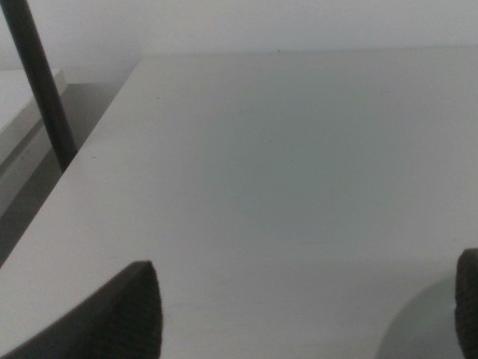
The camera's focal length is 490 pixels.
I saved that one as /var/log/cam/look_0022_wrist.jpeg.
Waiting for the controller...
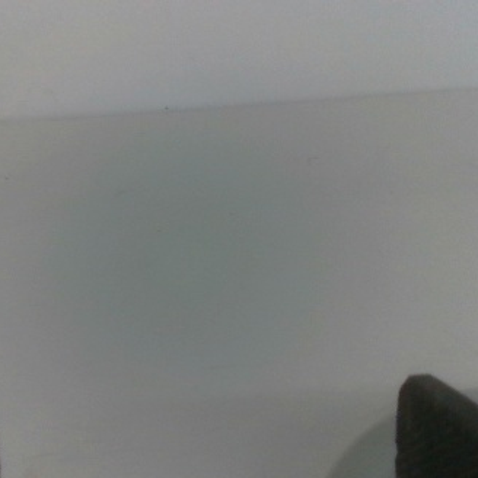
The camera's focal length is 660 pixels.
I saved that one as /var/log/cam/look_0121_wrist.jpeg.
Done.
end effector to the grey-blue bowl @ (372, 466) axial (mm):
116
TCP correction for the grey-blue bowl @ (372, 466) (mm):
72 to the right, 104 down
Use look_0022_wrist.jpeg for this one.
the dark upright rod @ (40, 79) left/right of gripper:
left
